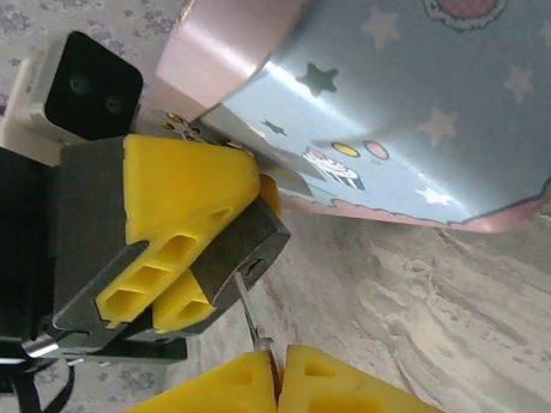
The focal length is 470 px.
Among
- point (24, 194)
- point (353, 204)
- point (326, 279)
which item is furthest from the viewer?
point (326, 279)

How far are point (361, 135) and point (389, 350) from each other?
125 mm

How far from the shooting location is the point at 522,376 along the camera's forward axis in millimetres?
131

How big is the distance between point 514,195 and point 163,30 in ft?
2.298

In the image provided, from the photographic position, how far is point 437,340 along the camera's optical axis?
0.166 m

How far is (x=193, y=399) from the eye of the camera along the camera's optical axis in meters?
0.072

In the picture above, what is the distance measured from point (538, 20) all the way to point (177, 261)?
108 millimetres

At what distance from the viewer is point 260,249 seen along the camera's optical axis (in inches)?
5.42

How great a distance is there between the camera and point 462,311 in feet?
0.515

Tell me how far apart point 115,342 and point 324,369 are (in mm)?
108

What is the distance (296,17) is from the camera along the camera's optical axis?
78mm

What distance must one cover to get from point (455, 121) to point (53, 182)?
0.138 meters

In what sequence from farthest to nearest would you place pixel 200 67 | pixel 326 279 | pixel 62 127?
pixel 326 279 > pixel 62 127 > pixel 200 67

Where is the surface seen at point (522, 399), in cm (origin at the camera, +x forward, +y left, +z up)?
(13.0, -6.9, -5.4)

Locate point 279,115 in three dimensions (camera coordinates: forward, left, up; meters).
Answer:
(0.099, -0.001, 0.019)

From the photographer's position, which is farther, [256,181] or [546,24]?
[256,181]

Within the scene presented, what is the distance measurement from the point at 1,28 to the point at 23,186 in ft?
1.969

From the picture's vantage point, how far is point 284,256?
313 mm

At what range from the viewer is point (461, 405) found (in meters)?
0.150

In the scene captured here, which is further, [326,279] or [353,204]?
[326,279]

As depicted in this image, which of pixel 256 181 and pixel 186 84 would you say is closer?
pixel 186 84

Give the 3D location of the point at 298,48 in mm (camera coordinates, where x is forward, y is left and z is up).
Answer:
(81, -4, 28)

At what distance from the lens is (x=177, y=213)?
0.127 m
